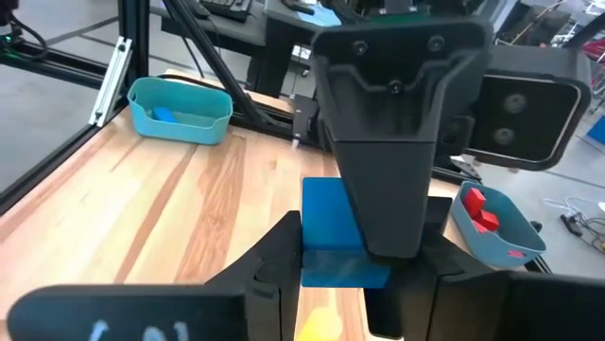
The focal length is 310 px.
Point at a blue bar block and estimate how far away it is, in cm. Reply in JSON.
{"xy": [338, 266], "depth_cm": 9.7}
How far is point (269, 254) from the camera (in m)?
0.072
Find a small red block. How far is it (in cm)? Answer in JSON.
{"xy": [486, 218], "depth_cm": 54.5}
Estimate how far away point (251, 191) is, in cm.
46.6
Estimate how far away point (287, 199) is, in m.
0.477
